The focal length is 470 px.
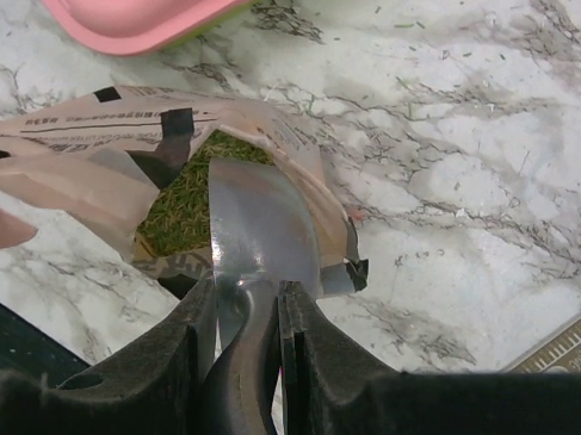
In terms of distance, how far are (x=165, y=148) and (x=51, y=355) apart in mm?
367

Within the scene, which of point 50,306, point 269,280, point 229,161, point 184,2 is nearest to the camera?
point 269,280

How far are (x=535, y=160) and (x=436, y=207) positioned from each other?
8.8 cm

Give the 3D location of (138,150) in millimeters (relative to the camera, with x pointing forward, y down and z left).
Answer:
(195, -28, 64)

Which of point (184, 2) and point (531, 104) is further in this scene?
point (531, 104)

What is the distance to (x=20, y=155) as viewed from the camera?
0.626ft

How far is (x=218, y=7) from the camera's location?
337 mm

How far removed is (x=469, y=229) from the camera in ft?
1.326

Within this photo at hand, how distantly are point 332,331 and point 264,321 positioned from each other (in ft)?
0.097

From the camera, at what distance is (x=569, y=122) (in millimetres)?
390

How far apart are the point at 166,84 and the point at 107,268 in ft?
0.606

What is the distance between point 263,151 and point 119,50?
21.9 cm

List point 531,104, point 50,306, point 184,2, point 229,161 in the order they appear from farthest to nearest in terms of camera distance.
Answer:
1. point 50,306
2. point 531,104
3. point 184,2
4. point 229,161

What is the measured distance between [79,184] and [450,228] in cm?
31.6

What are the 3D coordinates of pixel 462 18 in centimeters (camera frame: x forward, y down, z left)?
(39.7, -16.5, -14.2)

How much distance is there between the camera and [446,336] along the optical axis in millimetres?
411

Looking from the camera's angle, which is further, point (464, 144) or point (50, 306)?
point (50, 306)

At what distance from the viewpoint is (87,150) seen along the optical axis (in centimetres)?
19.5

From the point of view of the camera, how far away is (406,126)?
1.333ft

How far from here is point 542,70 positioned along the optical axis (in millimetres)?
391

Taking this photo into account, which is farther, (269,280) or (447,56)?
(447,56)

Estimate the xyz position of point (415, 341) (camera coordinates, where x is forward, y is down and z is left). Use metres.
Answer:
(0.415, 0.109, -0.110)

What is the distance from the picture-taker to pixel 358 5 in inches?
15.99
